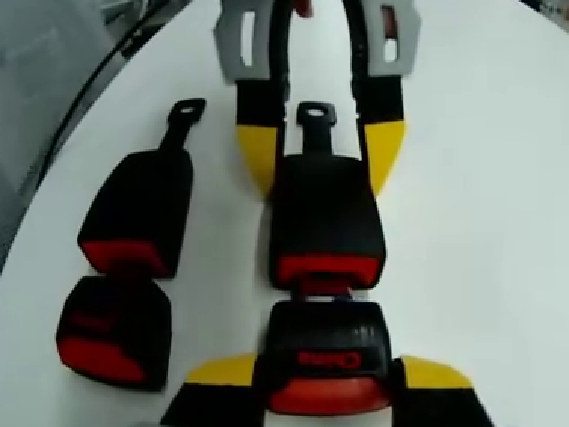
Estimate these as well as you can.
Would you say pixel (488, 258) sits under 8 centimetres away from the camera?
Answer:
Nope.
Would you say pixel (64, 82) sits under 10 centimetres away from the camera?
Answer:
Nope.
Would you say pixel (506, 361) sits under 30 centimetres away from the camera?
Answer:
Yep.
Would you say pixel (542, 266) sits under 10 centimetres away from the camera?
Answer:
Nope.
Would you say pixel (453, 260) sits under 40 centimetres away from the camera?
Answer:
Yep.
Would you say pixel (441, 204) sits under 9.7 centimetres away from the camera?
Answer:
Nope.
